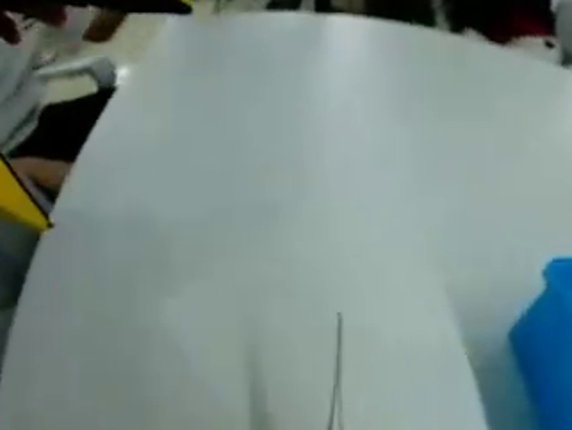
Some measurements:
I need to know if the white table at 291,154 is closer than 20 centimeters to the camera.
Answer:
no
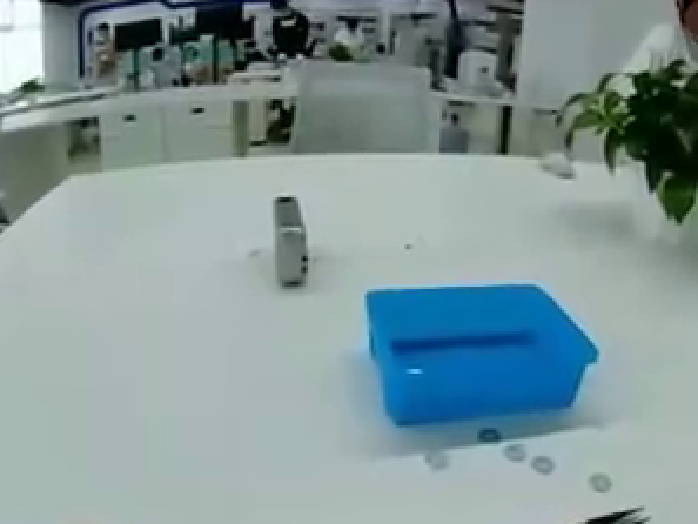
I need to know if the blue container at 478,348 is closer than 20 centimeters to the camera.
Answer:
no
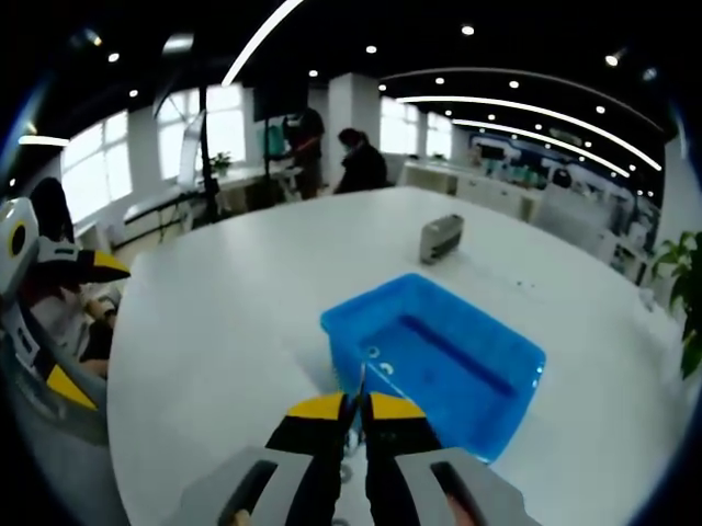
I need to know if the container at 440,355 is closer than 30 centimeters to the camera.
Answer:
yes
